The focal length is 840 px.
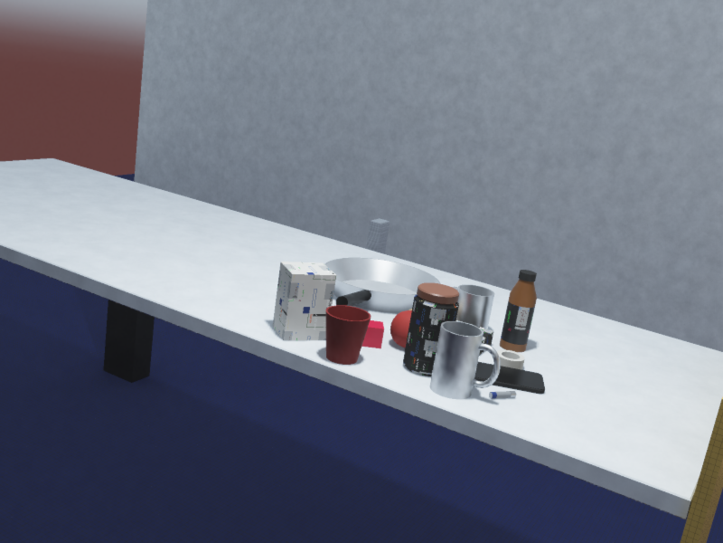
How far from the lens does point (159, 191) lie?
2.34 m

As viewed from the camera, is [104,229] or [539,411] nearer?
[539,411]

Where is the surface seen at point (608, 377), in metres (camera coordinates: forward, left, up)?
(1.458, -0.428, -0.184)

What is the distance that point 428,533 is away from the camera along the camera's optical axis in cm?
259.3

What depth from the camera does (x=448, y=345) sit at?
1.26m

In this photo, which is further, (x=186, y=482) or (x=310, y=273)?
(x=186, y=482)

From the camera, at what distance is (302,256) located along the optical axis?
75.38 inches

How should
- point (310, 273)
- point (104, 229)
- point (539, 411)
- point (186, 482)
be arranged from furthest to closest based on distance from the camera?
point (186, 482) → point (104, 229) → point (310, 273) → point (539, 411)

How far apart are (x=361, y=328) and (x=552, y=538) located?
1663 mm

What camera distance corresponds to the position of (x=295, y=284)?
137.4 centimetres

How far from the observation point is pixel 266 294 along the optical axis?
63.63 inches

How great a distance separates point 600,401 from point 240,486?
63.70 inches

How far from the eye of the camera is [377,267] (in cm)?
180.8

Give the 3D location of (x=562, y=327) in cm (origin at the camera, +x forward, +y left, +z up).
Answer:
(169.7, -40.5, -11.2)

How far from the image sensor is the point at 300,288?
137.9 cm

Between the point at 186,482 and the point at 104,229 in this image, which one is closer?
the point at 104,229

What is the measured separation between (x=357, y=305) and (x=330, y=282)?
24.0 cm

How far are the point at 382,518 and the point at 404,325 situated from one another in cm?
139.5

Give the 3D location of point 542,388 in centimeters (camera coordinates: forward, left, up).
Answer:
(134.3, -28.9, -18.7)

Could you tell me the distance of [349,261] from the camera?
5.860 feet

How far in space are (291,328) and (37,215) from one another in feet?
2.75

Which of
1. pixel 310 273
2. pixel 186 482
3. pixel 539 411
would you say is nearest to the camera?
pixel 539 411

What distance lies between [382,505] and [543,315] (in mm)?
1200
